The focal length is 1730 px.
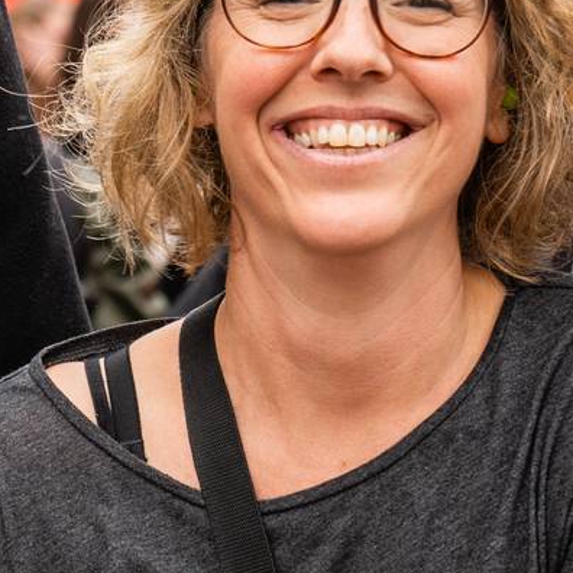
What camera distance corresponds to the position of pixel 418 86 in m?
2.11

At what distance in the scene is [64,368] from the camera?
224cm

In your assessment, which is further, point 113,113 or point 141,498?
point 113,113

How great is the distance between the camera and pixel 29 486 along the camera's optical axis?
209 centimetres

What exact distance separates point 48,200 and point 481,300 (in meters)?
0.65

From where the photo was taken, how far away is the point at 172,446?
2137mm

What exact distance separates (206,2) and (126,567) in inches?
29.9

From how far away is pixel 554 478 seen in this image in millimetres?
1996

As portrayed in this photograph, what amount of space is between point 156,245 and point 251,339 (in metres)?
0.42

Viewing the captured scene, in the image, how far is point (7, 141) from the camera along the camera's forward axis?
7.85ft

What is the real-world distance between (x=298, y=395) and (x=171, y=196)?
0.42 meters

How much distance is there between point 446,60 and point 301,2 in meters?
0.19

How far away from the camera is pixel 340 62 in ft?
6.81

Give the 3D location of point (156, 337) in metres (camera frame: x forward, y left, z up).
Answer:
(2.30, 0.17, -0.07)

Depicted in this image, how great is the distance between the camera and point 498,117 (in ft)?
7.63

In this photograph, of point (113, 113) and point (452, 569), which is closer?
point (452, 569)

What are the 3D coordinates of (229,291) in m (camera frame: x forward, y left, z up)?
(2.32, 0.08, -0.01)

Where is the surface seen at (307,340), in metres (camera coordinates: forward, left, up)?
(2.20, -0.03, -0.07)

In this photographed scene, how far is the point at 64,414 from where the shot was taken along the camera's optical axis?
2.15 meters

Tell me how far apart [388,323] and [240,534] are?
34 centimetres
